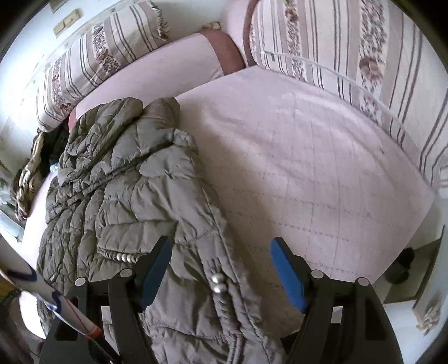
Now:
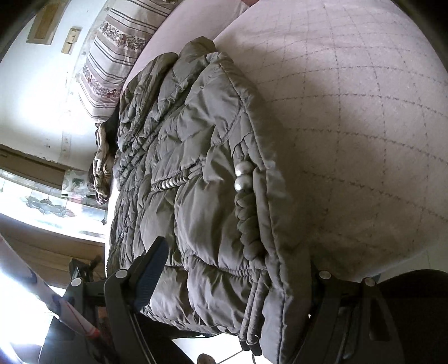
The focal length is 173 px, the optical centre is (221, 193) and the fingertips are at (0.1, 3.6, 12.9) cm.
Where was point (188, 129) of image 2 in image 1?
[147, 211]
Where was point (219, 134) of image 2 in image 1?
[185, 236]
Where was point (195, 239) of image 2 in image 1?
[176, 319]
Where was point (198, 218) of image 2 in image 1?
[178, 305]
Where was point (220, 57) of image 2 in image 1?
[189, 145]
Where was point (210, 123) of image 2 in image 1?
[173, 216]
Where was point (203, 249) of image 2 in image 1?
[185, 325]
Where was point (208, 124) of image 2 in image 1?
[170, 216]
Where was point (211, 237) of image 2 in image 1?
[192, 319]
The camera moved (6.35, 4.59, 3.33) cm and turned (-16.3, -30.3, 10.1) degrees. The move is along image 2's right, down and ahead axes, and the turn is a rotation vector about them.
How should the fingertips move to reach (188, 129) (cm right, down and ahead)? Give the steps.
Same point in image 1: (147, 211)
Lens distortion: small
Without the rotation = (147, 211) rotated by (16.3, 30.3, -10.1) degrees = (242, 165)
Parallax in x = 242 - 188 = 54 px
Pixels from centre = 242 - 221 = 21 px
Depth = (focal length · move right - pixels from centre · move ahead) / parallax = (173 · 6.35 - 21 · 3.33) / 54 = (1098.55 - 69.93) / 54 = 1028.62 / 54 = 19.0 cm
Right of the camera ≈ -3.8 cm
Down from the camera ≈ -7.5 cm
From the fingertips = (right, down, depth) - fingertips = (-3.8, -7.5, 19.0) - (0.1, 3.6, 12.9) = (-3.9, -11.1, 6.1) cm
Would the fingertips close on that exact spot? no
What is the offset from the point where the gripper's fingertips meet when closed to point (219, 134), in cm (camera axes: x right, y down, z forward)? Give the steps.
Same point in image 1: (185, 236)
Lens distortion: small
Without the rotation = (185, 236) rotated by (16.3, 30.3, -10.1) degrees = (283, 183)
Parallax in x = 283 - 219 = 64 px
Pixels from centre = 283 - 221 = 62 px
Depth = (focal length · move right - pixels from centre · move ahead) / parallax = (173 · 6.35 - 62 · 3.33) / 64 = (1098.55 - 206.46) / 64 = 892.09 / 64 = 13.9 cm
Right of the camera = (x - centre x) · depth / focal length = (219 - 221) · 13.9 / 173 = -0.2 cm
Down from the camera = (y - centre y) · depth / focal length = (134 - 193) · 13.9 / 173 = -4.7 cm
From the fingertips = (right, down, depth) - fingertips = (-0.2, -4.7, 13.9) - (0.1, 3.6, 12.9) = (-0.3, -8.3, 1.0) cm
Would the fingertips close on that exact spot? no
